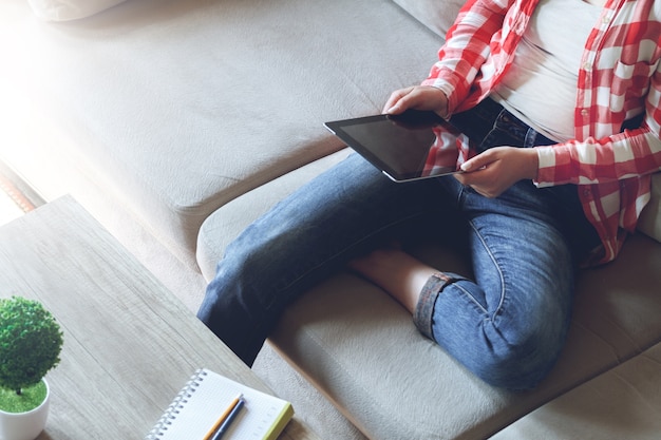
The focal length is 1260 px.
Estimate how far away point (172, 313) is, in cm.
219.1
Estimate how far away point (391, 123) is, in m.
2.428
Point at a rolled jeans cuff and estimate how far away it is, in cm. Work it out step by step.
Position in the image: (431, 301)
Endpoints: (418, 329), (442, 273)
Size in pixels = √((442 - 418)² + (329 - 273)²) = 61 px
Real size ≈ 11.1 cm
Depth = focal length × real size / size in pixels = 1260 × 11.1 / 61 = 229.3 cm
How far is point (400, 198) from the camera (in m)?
2.428
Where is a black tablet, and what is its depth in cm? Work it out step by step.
Position in the image: (401, 144)
Endpoints: (324, 125), (457, 156)
Size in pixels = √((457 - 324)² + (156 - 125)²) = 137 px
Real size ≈ 25.7 cm
Depth = focal length × real size / size in pixels = 1260 × 25.7 / 137 = 236.4 cm
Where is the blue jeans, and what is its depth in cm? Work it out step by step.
Position in the image: (448, 211)
Endpoints: (220, 262), (597, 243)
Size in pixels = √((597 - 220)² + (262 - 243)²) = 377 px
Real size ≈ 70.5 cm
Depth = focal length × real size / size in pixels = 1260 × 70.5 / 377 = 235.6 cm
